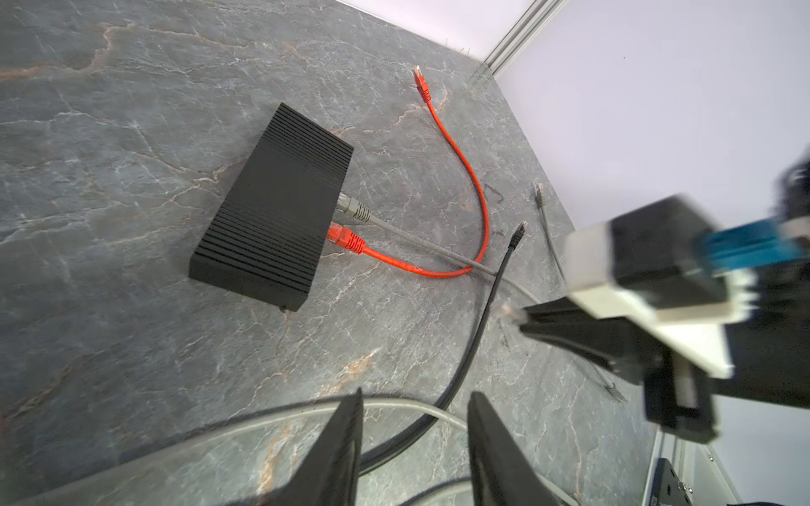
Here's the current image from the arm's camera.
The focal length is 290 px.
Viewing this image upside down (turned, not mirrored), which side of the black ribbed switch is the red plug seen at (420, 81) on, left or right?
left
Dragging a cursor across the photo from the left edge to the right edge, which would it pass first, the red plug or the black ribbed switch?
the black ribbed switch
Does the red plug miss out on being the less distant of it and the black ribbed switch from the lens?
yes
